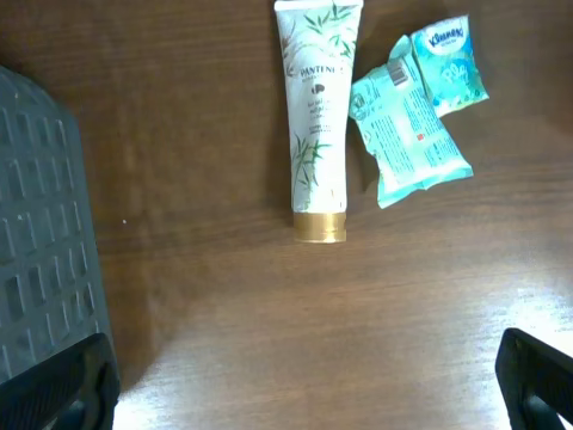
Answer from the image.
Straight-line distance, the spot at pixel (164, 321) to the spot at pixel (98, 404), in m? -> 0.326 metres.
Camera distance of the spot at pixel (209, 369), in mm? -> 406 millimetres.
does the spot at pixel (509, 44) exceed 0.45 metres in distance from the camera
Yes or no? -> No.
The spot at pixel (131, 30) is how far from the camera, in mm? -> 359 millimetres.
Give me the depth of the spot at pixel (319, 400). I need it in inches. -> 16.0 inches.
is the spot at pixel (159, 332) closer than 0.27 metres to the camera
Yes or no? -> No.
